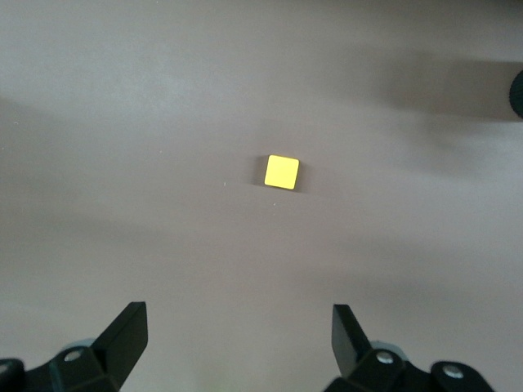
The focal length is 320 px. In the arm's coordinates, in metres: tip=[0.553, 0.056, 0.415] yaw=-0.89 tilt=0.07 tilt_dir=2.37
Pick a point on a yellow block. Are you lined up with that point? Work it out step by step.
Yellow block: pixel (282, 169)
Where the gripper would land: (270, 201)
Gap right in the image ≈ 0.021 m
Gap up in the image ≈ 0.060 m
Image right, in the arm's axes = (cos(yaw), sin(yaw)) = (cos(-0.89), sin(-0.89)) = (0.629, -0.777)
Image up, in the arm's axes = (-sin(yaw), cos(yaw)) = (0.777, 0.629)
Move = gap right × image right + gap up × image up = 0.021 × (0.629, -0.777) + 0.060 × (0.777, 0.629) = (0.060, 0.021) m
Goal = tip + move = (0.553, 0.056) + (0.060, 0.021) = (0.613, 0.077) m
Length of the move = √(0.060² + 0.021²) = 0.064 m
Lined up (within 0.02 m)? 0.064 ≥ 0.02, so no
